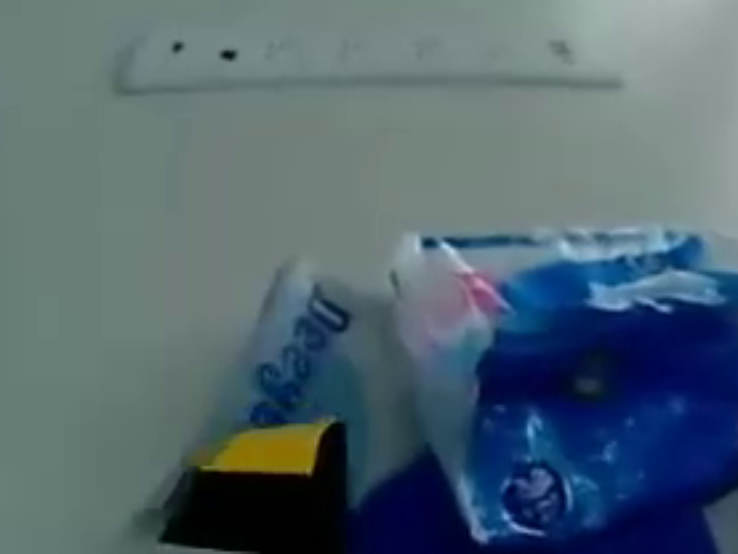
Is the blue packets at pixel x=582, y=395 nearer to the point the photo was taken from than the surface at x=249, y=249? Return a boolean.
True
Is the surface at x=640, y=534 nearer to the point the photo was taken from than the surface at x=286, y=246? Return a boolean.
True
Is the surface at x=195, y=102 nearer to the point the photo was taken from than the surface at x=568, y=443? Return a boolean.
False
